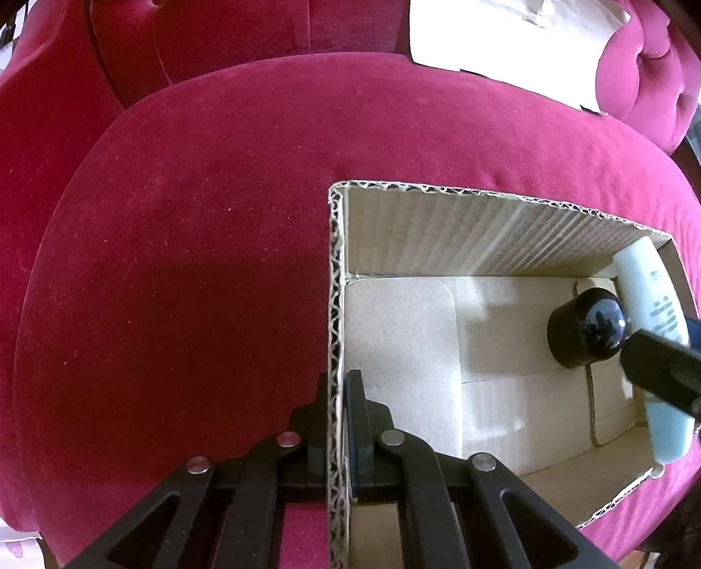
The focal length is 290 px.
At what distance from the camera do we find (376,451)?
7.2cm

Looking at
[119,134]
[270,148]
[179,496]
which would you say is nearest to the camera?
[179,496]

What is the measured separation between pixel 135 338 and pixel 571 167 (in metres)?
0.354

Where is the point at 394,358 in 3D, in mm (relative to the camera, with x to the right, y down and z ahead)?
(20, 34, 132)

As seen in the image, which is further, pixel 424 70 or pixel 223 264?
pixel 424 70

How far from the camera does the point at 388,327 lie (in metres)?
0.137

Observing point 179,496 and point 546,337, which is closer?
point 179,496

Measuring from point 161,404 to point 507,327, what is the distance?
0.603 ft

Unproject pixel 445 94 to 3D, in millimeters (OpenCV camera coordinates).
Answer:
(88, -175, 217)

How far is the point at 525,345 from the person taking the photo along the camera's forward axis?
0.439ft

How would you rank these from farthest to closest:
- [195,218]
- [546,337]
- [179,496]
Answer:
[195,218] > [546,337] > [179,496]

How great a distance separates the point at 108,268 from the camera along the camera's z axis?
0.479ft

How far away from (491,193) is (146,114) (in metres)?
0.331

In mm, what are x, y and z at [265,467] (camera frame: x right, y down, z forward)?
(-21, 46, 61)

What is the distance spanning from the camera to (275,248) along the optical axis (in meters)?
0.151

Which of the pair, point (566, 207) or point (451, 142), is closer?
point (566, 207)

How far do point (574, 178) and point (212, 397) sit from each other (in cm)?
30.8

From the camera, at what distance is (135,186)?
0.570 ft

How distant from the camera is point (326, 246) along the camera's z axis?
6.00 inches

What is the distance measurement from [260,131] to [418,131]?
0.380 ft

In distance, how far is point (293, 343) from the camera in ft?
0.433

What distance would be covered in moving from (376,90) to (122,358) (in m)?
0.274

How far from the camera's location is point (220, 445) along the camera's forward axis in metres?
0.111
